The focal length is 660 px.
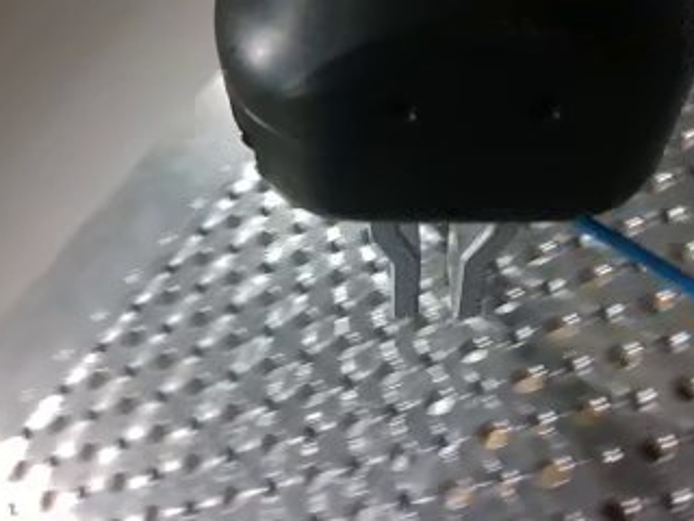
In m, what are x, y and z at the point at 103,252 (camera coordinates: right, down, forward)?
(-0.105, -0.003, 0.293)

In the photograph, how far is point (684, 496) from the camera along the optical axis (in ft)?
0.55

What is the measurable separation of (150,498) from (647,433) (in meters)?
0.16

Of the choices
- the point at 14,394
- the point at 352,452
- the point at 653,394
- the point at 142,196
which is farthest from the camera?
the point at 142,196

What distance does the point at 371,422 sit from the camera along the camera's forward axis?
0.21 m

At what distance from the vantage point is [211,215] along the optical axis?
11.16 inches

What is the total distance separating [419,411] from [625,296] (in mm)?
74

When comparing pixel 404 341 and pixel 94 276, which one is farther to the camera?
pixel 94 276

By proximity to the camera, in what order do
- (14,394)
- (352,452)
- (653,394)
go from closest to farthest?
(653,394)
(352,452)
(14,394)

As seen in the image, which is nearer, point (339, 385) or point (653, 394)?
point (653, 394)

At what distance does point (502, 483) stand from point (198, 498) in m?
0.10

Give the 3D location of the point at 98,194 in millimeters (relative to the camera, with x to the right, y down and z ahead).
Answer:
(-116, -31, 318)

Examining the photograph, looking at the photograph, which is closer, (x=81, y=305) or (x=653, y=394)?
(x=653, y=394)

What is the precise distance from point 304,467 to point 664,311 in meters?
0.12

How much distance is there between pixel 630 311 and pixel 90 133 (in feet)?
0.90

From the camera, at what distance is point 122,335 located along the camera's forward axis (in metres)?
0.27

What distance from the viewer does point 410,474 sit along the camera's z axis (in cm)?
19.6

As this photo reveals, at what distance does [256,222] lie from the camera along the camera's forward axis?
0.894 feet

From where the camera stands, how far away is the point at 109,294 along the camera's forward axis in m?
0.28

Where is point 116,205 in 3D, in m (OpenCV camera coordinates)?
(-0.104, -0.025, 0.307)

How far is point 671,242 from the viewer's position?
0.21m

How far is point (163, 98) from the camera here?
34.0 cm

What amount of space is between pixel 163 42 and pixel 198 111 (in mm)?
70
